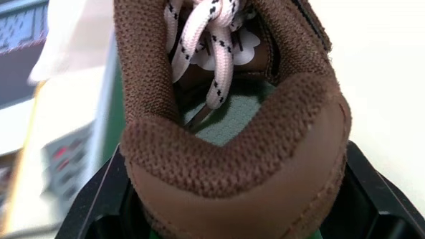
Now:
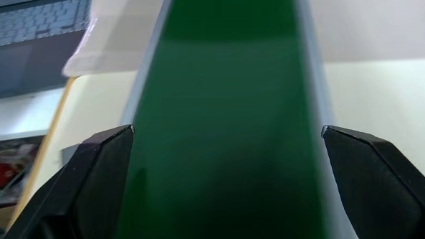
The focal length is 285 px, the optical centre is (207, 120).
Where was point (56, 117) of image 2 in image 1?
[30, 122]
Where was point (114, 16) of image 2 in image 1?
[73, 18]
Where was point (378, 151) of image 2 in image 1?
on the gripper
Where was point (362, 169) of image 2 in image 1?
on the gripper
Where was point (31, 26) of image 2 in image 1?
out of view
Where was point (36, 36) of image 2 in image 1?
out of view
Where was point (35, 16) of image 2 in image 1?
out of view
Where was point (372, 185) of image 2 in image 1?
on the gripper
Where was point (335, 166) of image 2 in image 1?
on the gripper
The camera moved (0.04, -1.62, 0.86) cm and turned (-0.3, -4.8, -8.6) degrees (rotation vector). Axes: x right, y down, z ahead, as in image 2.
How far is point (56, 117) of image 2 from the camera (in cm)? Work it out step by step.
In image 1: (30, 122)
Lens distortion: small
Corrected for the turn = (30, 122) rotated by (0.3, 4.8, 8.6) degrees = (63, 97)
Disparity in y = 97 − 117 = -20 px
Pixels from centre = 97 − 120 = -23 px
Depth = (focal length × move down − pixels from centre × move ahead) ÷ disparity = (285 × (-1.62) − (-23) × 0.86) ÷ (-20) = (-461.7 − (-19.78)) ÷ (-20) = -441.92 ÷ (-20) = 22.1 cm
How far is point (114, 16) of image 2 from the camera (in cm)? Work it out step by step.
In image 1: (73, 18)
Lens distortion: small
Corrected for the turn = (73, 18) rotated by (0.3, 4.8, 8.6) degrees = (117, 3)
Disparity in y = 3 − 16 = -13 px
Pixels from centre = 3 − 120 = -117 px
Depth = (focal length × move down − pixels from centre × move ahead) ÷ disparity = (285 × (-1.62) − (-117) × 0.86) ÷ (-13) = (-461.7 − (-100.62)) ÷ (-13) = -361.08 ÷ (-13) = 27.8 cm
